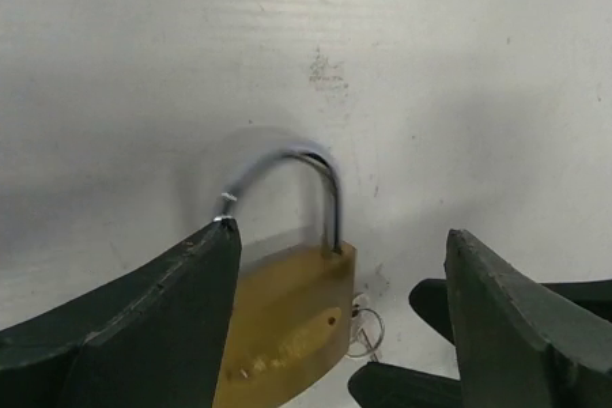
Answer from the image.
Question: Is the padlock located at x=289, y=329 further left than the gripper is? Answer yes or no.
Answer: yes

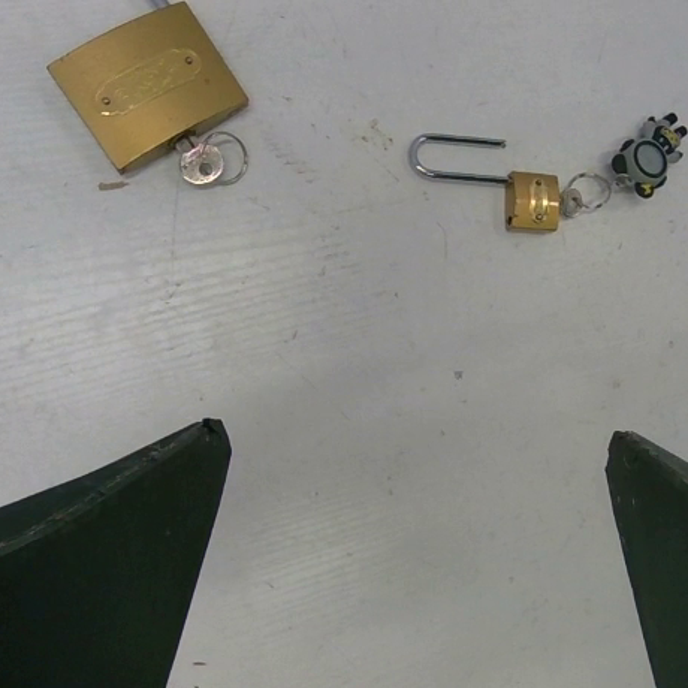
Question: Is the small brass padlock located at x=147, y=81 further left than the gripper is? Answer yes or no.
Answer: yes

